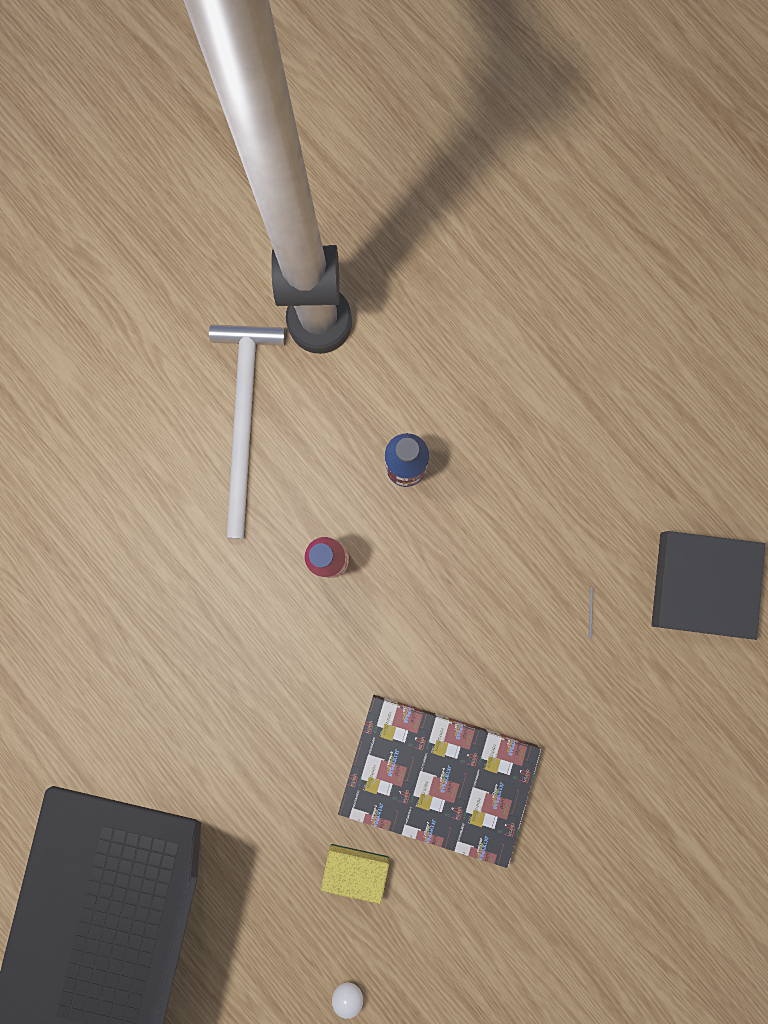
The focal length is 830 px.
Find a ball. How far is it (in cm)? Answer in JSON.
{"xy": [347, 1000], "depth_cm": 112.2}
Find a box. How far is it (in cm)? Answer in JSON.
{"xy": [708, 585], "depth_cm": 116.9}
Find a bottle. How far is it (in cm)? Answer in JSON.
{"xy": [326, 557], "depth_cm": 104.8}
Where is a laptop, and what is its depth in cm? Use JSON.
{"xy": [99, 913], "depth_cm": 116.5}
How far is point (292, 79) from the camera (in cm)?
128.6
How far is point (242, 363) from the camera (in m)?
1.220
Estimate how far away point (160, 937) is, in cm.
116.1
